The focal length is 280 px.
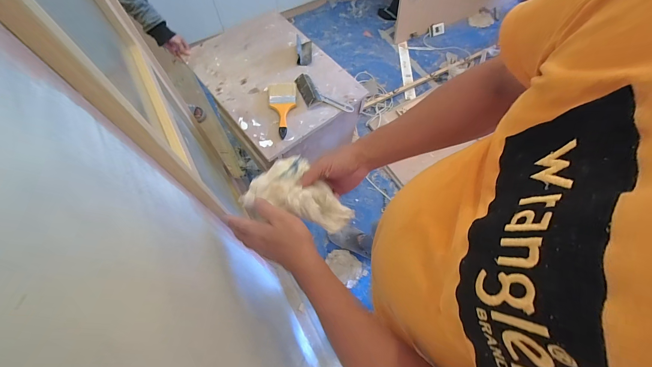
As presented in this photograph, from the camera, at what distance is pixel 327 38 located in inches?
78.23

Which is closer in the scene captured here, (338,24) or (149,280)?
(149,280)

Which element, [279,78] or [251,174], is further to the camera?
[251,174]

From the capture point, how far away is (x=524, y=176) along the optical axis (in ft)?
0.647

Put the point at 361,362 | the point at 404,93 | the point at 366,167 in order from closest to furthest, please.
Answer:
the point at 361,362 < the point at 366,167 < the point at 404,93

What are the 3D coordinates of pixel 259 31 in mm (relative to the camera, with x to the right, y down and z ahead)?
(-267, -610, 1129)

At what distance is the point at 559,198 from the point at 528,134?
6.6 centimetres

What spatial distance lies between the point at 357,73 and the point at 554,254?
185.7cm

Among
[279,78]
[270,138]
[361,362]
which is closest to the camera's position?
[361,362]

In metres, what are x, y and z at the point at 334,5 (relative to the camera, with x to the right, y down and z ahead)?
(0.065, -1.379, 2.172)

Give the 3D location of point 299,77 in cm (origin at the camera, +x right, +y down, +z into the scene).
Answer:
(-9.2, -37.5, 99.1)

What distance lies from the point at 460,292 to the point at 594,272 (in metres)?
0.080

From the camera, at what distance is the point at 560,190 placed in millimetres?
166

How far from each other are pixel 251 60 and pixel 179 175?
2.586 ft

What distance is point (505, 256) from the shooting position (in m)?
0.171

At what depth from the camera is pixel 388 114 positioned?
1.591 meters

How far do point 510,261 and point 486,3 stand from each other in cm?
267.4

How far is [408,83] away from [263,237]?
5.445 feet

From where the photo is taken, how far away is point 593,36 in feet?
0.579

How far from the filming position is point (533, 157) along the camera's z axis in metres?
0.198

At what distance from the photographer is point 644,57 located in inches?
5.82

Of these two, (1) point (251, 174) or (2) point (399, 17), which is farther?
(2) point (399, 17)

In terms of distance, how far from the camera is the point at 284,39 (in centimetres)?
112.4
